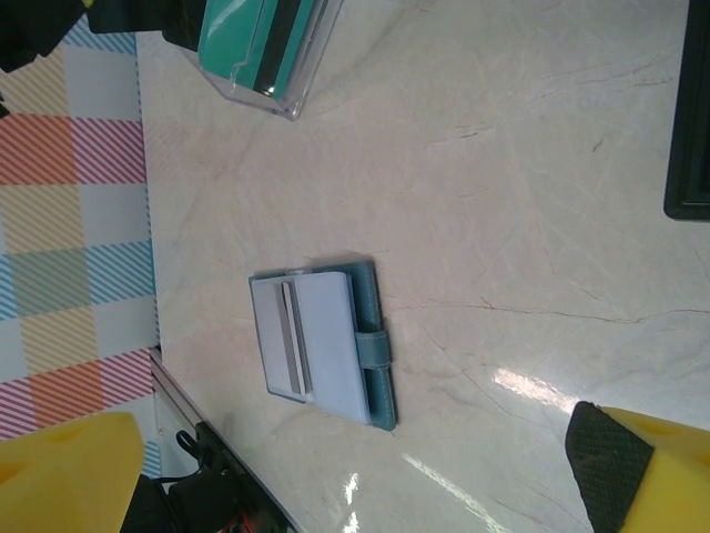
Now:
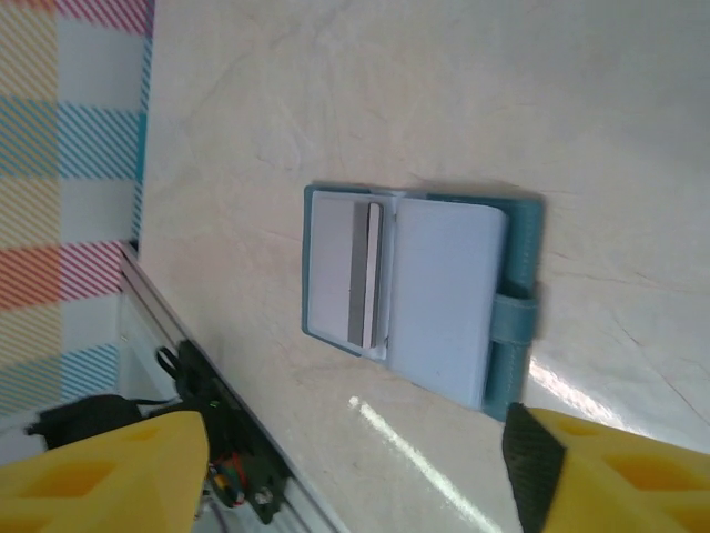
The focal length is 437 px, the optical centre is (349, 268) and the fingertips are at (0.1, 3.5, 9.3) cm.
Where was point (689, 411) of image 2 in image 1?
[479, 391]
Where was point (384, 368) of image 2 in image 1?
[318, 408]
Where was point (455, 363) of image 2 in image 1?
[346, 391]
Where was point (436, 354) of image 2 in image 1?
[336, 387]
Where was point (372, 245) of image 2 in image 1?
[290, 314]
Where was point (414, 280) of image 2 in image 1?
[314, 334]
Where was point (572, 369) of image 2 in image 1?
[417, 378]
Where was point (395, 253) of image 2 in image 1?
[301, 317]
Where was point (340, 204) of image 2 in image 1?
[267, 287]
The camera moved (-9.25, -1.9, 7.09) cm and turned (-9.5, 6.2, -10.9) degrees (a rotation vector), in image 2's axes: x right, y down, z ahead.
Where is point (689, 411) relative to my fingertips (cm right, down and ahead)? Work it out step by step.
In image 1: (479, 391)
Lens distortion: small
Corrected for the turn = (479, 391) rotated by (9.5, -6.2, 10.9) degrees = (408, 331)
Shift in x = 408 − 689 = -281 px
Pixels from centre = 408 − 349 = 59 px
Depth = (focal length × move right − pixels from centre × move ahead) ÷ shift = (437 × (-9.25) − 59 × 7.09) ÷ (-281) = (-4042.25 − 418.31) ÷ (-281) = -4460.56 ÷ (-281) = 15.9 cm
Right of the camera ≈ 12.5 cm
Down from the camera ≈ 5.3 cm
Offset = (right, down, depth) − fingertips = (12.5, 5.3, 15.9) − (0.1, 3.5, 9.3) = (12.4, 1.8, 6.6) cm
Is that point where the fingertips would close? no
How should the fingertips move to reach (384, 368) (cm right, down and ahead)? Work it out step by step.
In image 1: (318, 408)
Lens distortion: small
Corrected for the turn = (318, 408) rotated by (9.5, -6.2, 10.9) degrees = (253, 321)
Shift in x = 253 − 384 = -131 px
Pixels from centre = 253 − 349 = -96 px
Depth = (focal length × move right − pixels from centre × move ahead) ÷ shift = (437 × (-9.25) − (-96) × 7.09) ÷ (-131) = (-4042.25 − (-680.64)) ÷ (-131) = -3361.61 ÷ (-131) = 25.7 cm
Right of the camera = (x − centre x) × depth ÷ focal length = (384 − 349) × 25.7 ÷ 437 = 2.1 cm
Down from the camera = (y − centre y) × depth ÷ focal length = (368 − 268) × 25.7 ÷ 437 = 5.9 cm
Offset = (right, down, depth) − fingertips = (2.1, 5.9, 25.7) − (0.1, 3.5, 9.3) = (2.0, 2.4, 16.4) cm
Is that point where the fingertips would close? no
